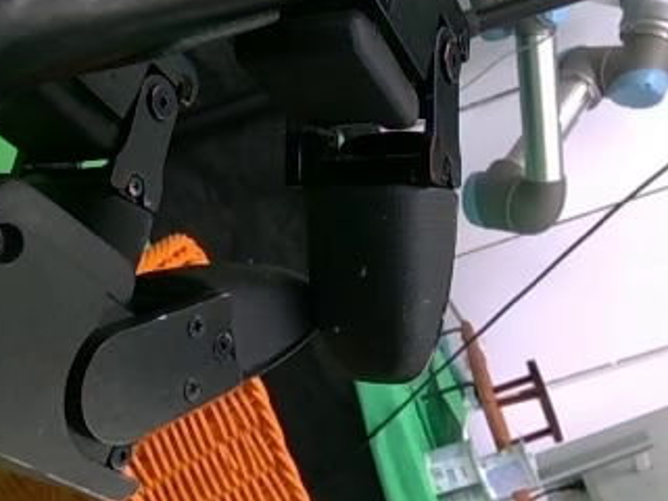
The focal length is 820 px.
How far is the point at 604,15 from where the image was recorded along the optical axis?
1.768 m

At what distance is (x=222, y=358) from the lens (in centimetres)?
13.0

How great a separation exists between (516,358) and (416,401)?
1.170m

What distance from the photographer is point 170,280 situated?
0.418 ft

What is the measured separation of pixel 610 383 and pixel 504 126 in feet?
2.410

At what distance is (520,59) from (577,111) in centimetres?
31.5

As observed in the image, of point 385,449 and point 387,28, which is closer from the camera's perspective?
point 387,28

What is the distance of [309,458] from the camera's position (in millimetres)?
946

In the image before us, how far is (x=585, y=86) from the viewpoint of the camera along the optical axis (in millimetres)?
1708

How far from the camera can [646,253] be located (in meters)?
2.066

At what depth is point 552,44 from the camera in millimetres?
1422

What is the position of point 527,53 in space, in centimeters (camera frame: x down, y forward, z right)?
(-35.0, 142.0, 34.2)

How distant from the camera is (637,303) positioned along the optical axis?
2.082m

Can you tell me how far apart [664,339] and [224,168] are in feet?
5.157

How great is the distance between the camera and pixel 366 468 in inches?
37.03

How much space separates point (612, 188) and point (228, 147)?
144.5cm

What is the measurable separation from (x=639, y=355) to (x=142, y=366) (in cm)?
217.7

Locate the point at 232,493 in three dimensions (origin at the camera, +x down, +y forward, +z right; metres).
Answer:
(0.132, 0.454, -0.055)

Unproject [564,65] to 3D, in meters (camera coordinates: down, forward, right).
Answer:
(-0.398, 1.725, 0.497)
